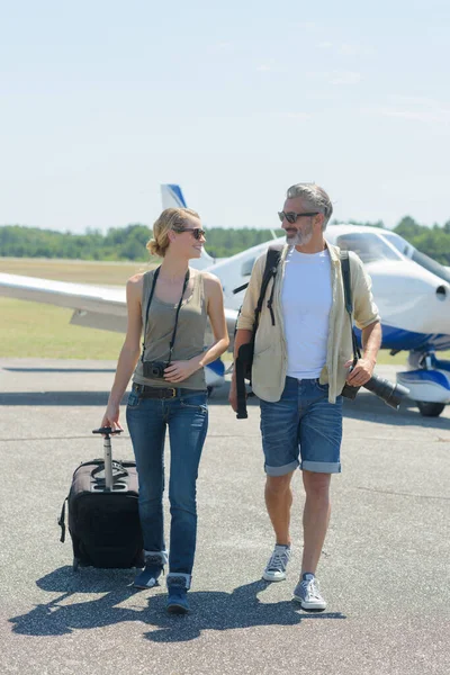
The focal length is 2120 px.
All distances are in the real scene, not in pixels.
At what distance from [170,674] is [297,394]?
2.13 metres

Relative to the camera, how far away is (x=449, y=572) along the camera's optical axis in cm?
1072

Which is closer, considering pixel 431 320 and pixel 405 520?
pixel 405 520

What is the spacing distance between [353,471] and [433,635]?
7.45 metres

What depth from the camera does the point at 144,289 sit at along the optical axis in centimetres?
962

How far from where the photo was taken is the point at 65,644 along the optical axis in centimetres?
832

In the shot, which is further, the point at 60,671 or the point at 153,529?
the point at 153,529

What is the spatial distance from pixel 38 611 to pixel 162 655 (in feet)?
3.81

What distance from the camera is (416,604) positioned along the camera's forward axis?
379 inches

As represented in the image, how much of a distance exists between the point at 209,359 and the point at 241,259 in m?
19.4

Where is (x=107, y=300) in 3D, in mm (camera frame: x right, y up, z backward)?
(-1588, 494, -28594)

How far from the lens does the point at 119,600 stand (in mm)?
9531

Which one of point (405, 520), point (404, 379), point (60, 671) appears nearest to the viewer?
point (60, 671)

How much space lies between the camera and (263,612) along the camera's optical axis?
30.4ft

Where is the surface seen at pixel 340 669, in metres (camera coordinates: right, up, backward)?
(0.43, -1.24, -7.89)

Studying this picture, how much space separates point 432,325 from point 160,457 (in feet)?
49.3

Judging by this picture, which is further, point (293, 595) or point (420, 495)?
point (420, 495)

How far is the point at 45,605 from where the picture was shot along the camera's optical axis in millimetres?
9297

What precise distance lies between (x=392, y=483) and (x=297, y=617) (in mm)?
6317

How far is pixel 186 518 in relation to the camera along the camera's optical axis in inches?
368

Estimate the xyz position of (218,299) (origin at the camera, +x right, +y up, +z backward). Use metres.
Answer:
(-0.03, 0.17, -9.80)

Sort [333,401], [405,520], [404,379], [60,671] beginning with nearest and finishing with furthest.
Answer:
[60,671]
[333,401]
[405,520]
[404,379]

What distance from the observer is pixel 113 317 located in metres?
31.1
